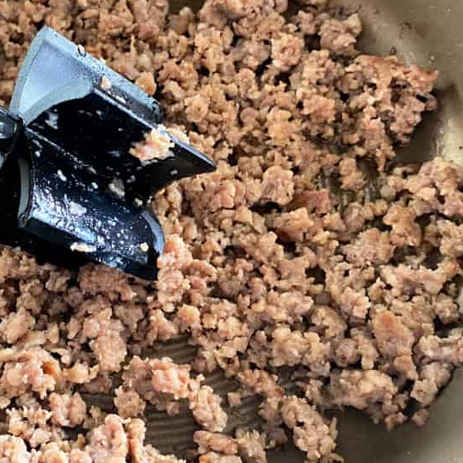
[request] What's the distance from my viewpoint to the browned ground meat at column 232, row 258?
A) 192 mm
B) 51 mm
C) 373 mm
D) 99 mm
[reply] C
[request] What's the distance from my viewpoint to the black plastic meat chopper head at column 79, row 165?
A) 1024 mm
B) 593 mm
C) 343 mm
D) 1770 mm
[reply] C
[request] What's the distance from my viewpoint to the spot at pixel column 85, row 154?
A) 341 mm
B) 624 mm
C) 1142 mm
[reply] A
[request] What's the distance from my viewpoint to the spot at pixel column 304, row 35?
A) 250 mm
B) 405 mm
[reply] B
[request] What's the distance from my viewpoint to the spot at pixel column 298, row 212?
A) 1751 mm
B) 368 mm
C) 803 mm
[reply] B
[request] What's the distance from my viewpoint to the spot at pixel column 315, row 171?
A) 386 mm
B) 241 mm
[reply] A
